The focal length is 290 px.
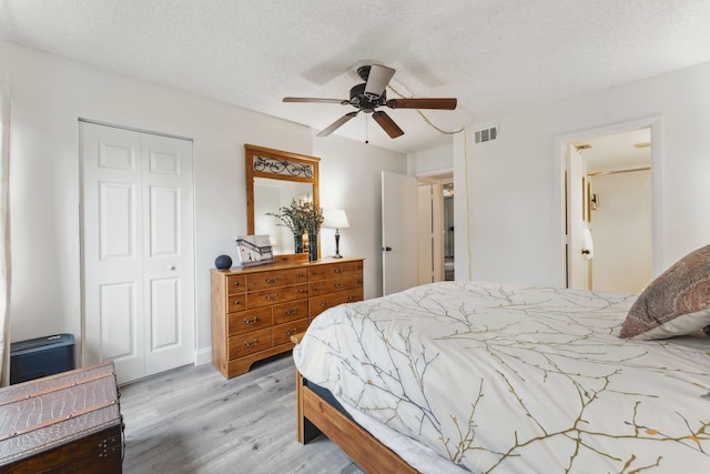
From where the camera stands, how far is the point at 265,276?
2619mm

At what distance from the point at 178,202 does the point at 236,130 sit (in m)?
0.92

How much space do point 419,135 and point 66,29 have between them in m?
3.40

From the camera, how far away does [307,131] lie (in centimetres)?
348

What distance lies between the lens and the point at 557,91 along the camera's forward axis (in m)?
2.73

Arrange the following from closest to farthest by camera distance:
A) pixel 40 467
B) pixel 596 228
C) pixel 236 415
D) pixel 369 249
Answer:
pixel 40 467, pixel 236 415, pixel 369 249, pixel 596 228

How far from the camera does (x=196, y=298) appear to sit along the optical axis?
2697mm

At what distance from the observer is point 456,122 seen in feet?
11.3

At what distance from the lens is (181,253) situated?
265 cm

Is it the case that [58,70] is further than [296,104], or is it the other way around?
[296,104]

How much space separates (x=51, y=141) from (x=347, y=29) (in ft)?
7.28

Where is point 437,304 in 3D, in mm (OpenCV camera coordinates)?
(470, 384, 1641)

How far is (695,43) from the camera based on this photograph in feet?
6.66

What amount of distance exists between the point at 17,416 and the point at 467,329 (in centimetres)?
195

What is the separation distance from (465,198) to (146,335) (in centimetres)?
366

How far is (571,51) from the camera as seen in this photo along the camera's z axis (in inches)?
82.3

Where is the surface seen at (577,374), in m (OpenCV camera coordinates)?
(0.64, 0.39, 0.83)

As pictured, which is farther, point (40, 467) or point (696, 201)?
point (696, 201)

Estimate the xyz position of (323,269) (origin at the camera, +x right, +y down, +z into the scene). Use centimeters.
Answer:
(-34, 34, 307)

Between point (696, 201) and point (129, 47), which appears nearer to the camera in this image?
point (129, 47)

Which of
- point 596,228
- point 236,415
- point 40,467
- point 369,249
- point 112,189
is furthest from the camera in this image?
point 596,228

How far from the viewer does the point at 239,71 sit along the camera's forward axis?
229 centimetres

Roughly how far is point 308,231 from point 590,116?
3.07 meters
